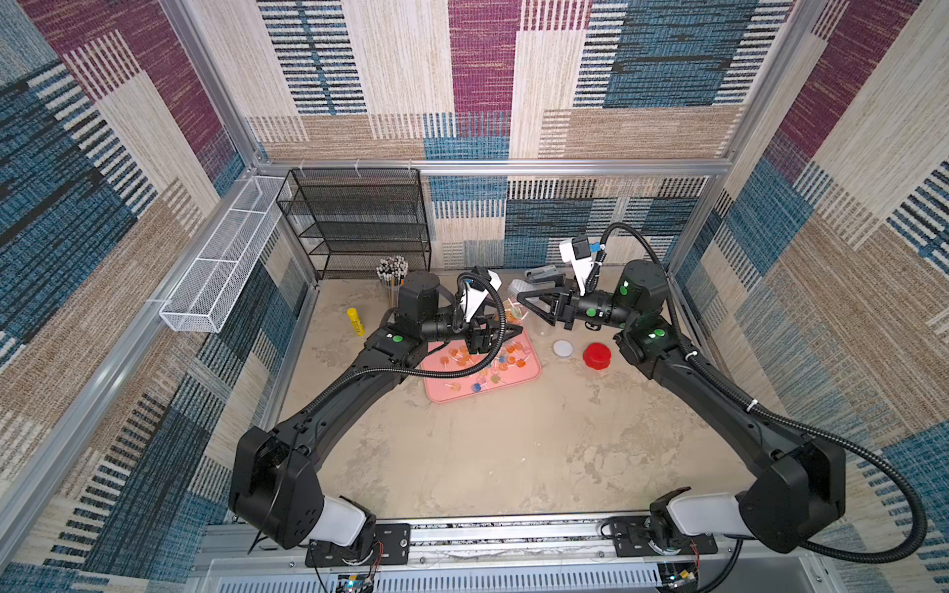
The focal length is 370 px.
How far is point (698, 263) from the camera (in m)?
1.134
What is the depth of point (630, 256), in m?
1.249
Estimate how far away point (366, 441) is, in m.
0.890
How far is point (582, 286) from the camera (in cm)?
61.6
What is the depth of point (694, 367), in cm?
52.3
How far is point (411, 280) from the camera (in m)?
0.603
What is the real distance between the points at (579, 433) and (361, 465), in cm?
51.2
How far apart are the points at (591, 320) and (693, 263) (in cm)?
72.1
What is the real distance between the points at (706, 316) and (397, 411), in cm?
91.8
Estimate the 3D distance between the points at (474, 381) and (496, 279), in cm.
42.4
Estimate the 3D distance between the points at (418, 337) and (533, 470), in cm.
45.3
